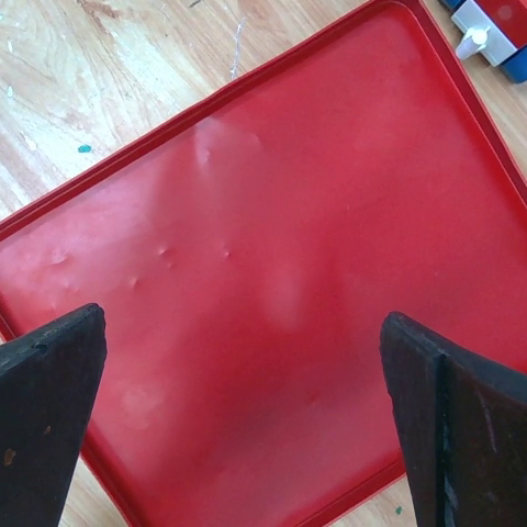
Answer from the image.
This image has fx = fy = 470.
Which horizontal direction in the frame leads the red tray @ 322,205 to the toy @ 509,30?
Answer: right
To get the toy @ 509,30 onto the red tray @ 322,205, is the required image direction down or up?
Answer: down
